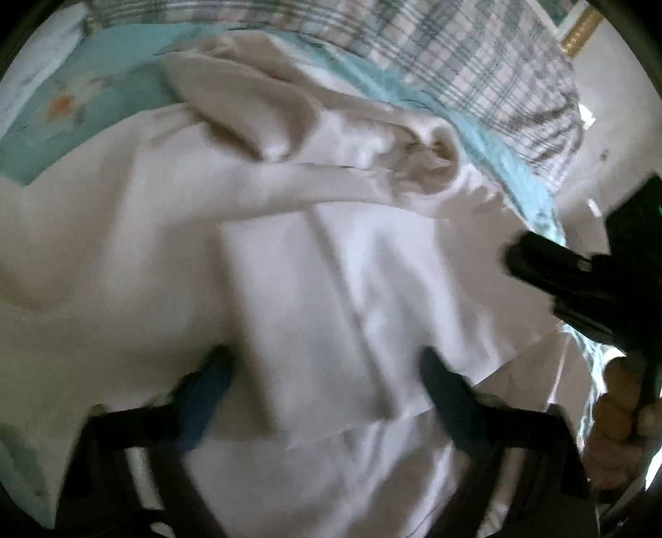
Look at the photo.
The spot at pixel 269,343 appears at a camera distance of 11.0 centimetres.
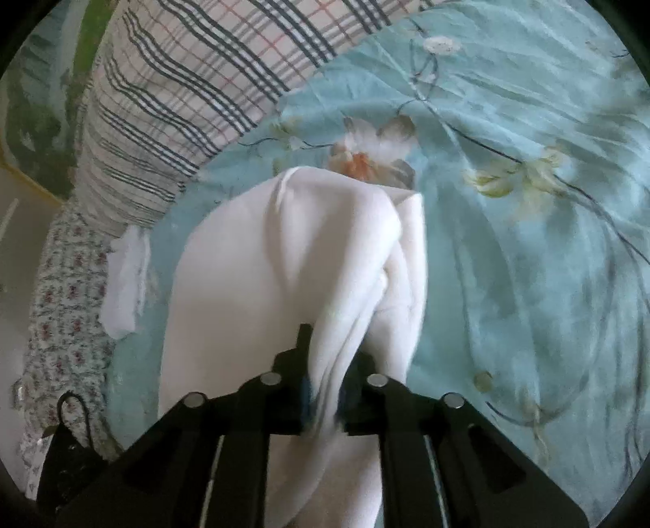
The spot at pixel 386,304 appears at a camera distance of 10.0 centimetres.
